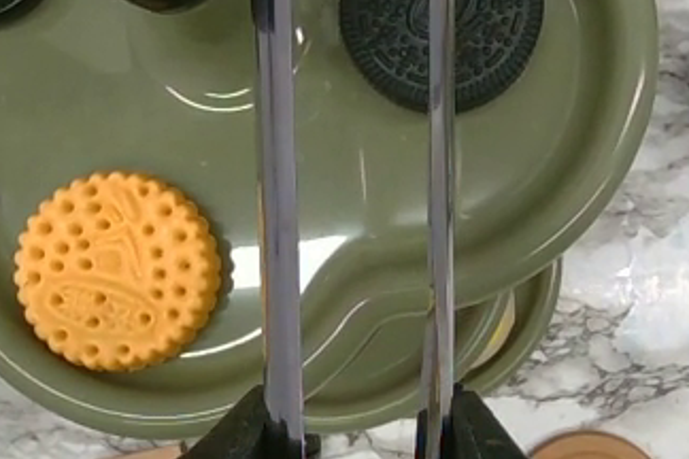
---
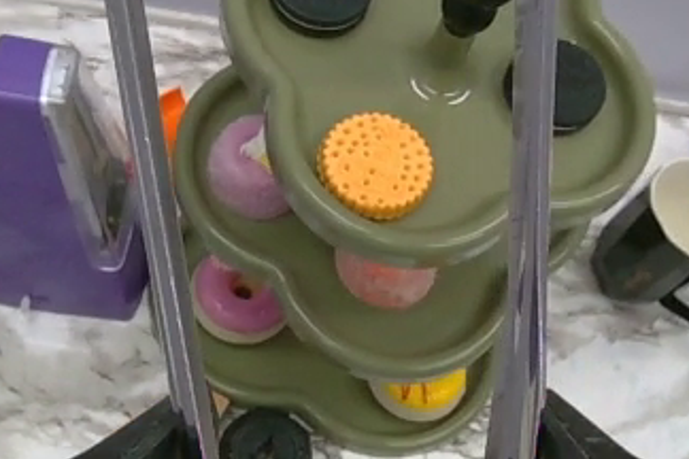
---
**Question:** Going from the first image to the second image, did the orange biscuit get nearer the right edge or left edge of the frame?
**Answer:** right edge

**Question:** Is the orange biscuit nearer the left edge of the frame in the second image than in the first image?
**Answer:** no

